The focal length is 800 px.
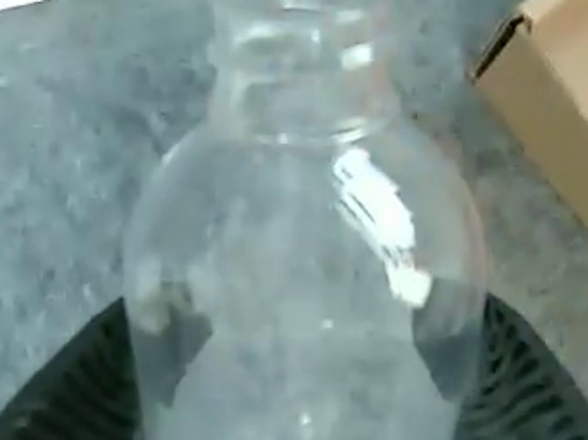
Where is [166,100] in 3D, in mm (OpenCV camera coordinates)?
(-34, -32, 214)

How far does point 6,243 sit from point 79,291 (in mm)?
22

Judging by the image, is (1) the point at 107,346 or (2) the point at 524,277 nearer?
(1) the point at 107,346

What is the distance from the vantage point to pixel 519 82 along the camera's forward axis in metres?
0.20

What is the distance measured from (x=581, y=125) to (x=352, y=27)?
7.1cm

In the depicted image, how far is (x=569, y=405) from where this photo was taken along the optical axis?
9.6cm

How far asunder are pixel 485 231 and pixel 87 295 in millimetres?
104

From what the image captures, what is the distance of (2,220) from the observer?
205mm

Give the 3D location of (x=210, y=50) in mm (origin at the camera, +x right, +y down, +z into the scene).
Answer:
(-23, -47, 218)

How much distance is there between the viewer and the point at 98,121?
0.21m

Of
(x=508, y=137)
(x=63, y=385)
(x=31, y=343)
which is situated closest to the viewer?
(x=63, y=385)

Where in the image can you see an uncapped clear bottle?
[302,233]

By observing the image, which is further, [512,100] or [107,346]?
[512,100]

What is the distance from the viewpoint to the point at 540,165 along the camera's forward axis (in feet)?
0.71

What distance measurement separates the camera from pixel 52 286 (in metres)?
0.20

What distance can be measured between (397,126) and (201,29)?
0.199 ft

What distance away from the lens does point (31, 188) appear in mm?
207

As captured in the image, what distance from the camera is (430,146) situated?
0.714 ft
